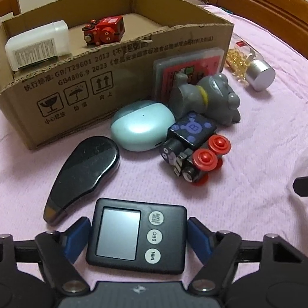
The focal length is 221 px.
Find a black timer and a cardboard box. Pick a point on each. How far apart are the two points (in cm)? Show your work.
Black timer: pixel (137, 235), depth ≈ 14.7 cm
Cardboard box: pixel (70, 89), depth ≈ 16.4 cm
Offset across the image ≈ 12.3 cm
Depth offset = 16.4 − 14.7 = 1.7 cm
Distance = √(offset across the image² + depth offset²) = √(12.3² + 1.7²) = 12.4 cm
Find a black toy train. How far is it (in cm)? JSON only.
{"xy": [193, 151], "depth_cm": 16.6}
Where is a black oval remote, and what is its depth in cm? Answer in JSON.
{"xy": [85, 175], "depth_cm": 16.8}
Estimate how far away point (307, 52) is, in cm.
34.8
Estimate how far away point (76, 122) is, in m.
0.196
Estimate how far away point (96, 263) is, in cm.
13.7
